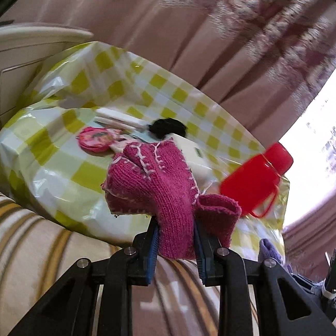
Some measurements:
[request] Give the 3D distance separating the point at (44,206) and the round pink case at (94,138).
[reply] Straight line: 0.160 metres.
[request] What's the depth to the round pink case at (94,138)?
[reply] The depth is 0.285 metres.
[request] What's the camera's distance to the pink knitted mitten at (157,178)?
[reply] Roughly 0.101 metres from the viewpoint.
[request] What's the depth of the point at (230,185) in this frame?
[reply] 0.419 metres.
